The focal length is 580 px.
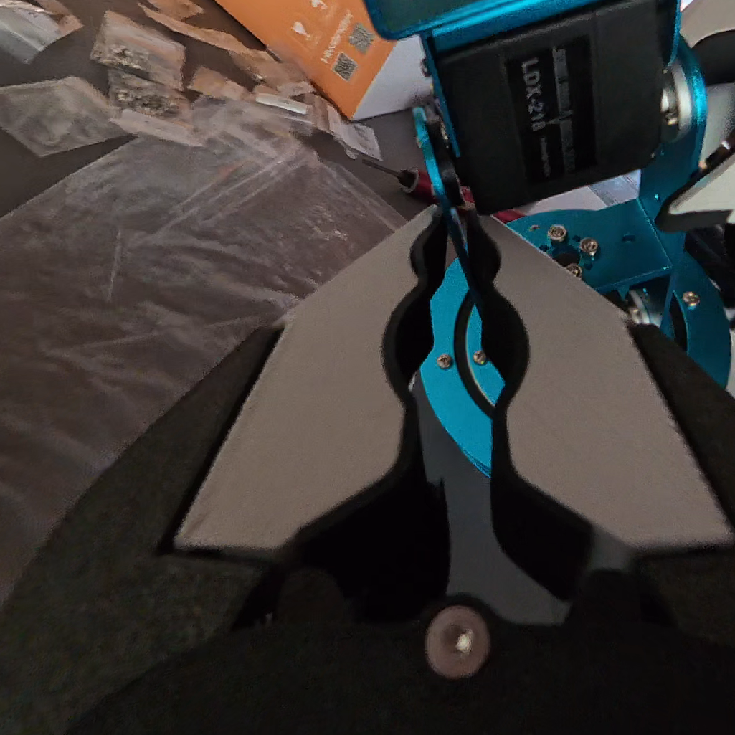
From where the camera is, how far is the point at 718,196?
0.11 m

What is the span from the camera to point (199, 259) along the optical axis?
268 mm

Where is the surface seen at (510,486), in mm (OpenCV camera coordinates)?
(19, 14, 73)

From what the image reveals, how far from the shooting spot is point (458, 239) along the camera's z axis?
124mm

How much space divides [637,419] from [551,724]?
0.04 metres

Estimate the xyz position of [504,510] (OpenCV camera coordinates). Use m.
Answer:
(0.019, 0.018, 0.079)

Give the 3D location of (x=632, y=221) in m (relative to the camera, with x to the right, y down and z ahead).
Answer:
(0.074, -0.041, 0.145)

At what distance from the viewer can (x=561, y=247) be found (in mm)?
150

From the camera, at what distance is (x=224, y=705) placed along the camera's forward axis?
0.06 m

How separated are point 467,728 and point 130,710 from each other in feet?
0.09

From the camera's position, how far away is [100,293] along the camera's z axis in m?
0.24

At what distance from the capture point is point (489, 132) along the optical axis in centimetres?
9.8

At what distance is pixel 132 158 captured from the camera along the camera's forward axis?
283mm

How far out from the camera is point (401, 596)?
22.5cm
